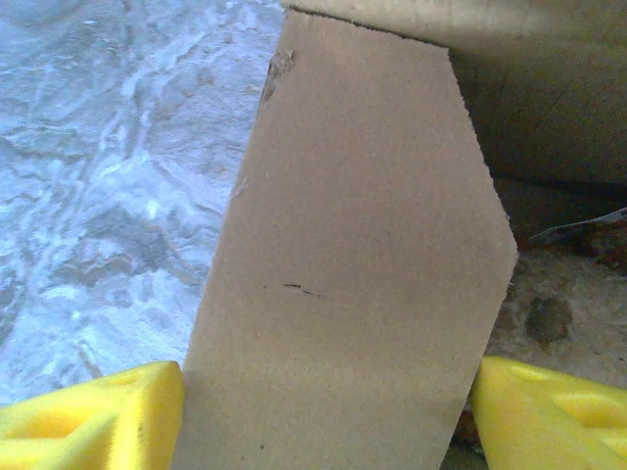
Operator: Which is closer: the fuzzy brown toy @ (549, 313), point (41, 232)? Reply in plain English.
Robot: Of point (41, 232) and the fuzzy brown toy @ (549, 313), the one nearer the lens is the fuzzy brown toy @ (549, 313).
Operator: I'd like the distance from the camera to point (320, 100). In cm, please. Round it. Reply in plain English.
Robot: Point (320, 100) sits 8 cm from the camera.
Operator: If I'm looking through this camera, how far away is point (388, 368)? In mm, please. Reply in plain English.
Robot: Point (388, 368) is at a depth of 88 mm.
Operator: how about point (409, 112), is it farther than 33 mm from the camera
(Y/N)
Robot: Y
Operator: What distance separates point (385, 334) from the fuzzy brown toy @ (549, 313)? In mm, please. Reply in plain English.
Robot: The distance from point (385, 334) to the fuzzy brown toy @ (549, 313) is 75 mm.
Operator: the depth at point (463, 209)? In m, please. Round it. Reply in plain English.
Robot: From the lens, point (463, 209) is about 0.08 m away.
